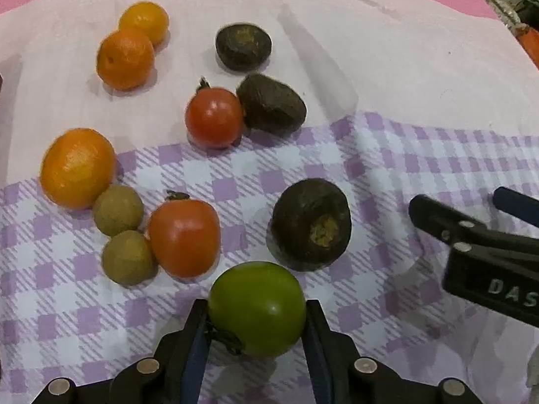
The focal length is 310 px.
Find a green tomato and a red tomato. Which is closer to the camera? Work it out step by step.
Green tomato: at (257, 301), depth ≈ 10.0 cm
Red tomato: at (213, 116), depth ≈ 13.8 cm
Depths: 10.0 < 13.8
Closer to the camera: green tomato
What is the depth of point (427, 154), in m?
0.183
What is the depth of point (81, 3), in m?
0.188
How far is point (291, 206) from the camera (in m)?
0.126
